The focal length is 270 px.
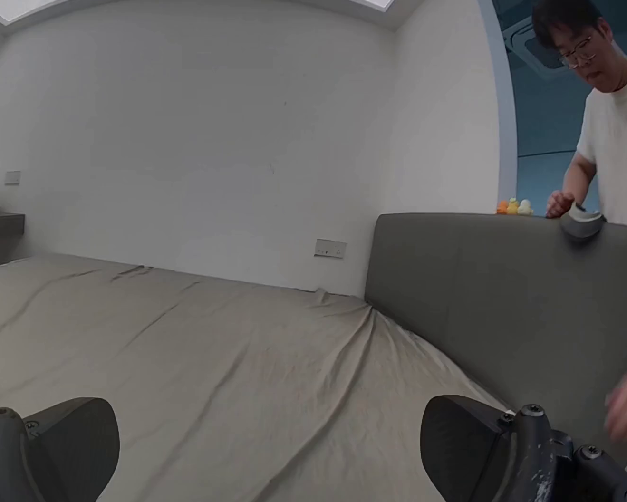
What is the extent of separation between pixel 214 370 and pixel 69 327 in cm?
44.6

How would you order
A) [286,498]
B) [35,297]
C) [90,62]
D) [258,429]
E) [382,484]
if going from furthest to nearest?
[90,62], [35,297], [258,429], [382,484], [286,498]

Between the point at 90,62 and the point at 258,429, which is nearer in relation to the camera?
the point at 258,429

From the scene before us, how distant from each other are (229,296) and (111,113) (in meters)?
1.285

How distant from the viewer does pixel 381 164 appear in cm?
154.2

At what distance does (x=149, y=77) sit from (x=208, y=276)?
1252mm

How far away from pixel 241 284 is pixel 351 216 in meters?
0.721

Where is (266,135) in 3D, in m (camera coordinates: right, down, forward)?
(-0.239, -0.634, 1.380)

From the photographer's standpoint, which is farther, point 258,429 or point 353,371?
point 353,371

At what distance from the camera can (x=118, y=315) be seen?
2.211 ft

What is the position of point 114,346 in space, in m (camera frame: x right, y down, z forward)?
(-0.486, 0.235, 0.513)

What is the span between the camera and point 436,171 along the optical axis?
1.121m

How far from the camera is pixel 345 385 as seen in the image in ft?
1.955

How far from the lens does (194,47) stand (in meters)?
1.203

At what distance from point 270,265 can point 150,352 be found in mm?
954

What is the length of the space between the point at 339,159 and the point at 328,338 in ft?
3.350

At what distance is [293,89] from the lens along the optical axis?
4.522ft

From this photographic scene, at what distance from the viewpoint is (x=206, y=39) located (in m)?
1.211

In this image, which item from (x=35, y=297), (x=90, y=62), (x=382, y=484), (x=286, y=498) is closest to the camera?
(x=286, y=498)

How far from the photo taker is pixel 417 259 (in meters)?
1.085

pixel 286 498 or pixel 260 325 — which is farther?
pixel 260 325

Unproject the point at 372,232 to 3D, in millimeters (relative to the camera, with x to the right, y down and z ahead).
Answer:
(351, -112, 1583)

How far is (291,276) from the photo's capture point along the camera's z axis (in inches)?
59.31
